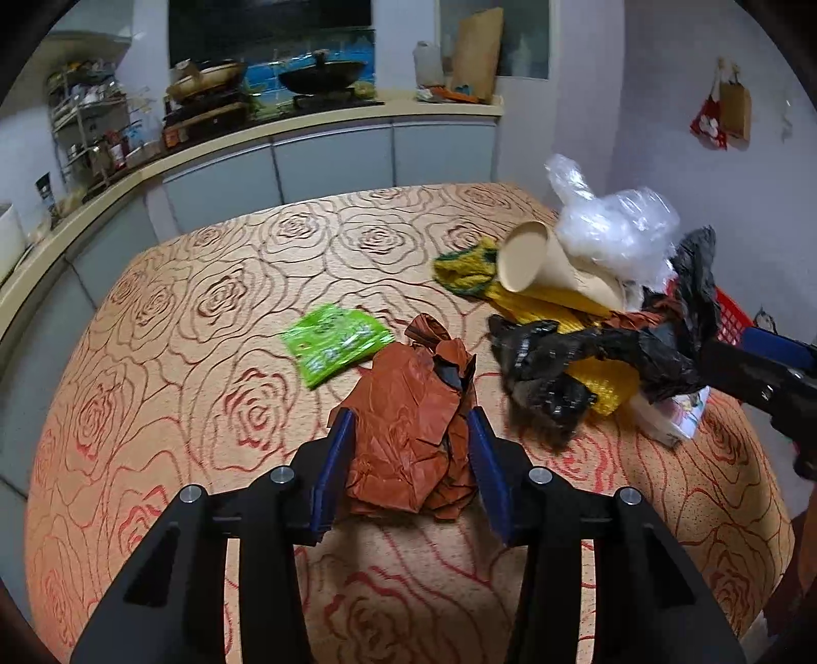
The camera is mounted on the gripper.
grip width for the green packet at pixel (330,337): 5.7 cm
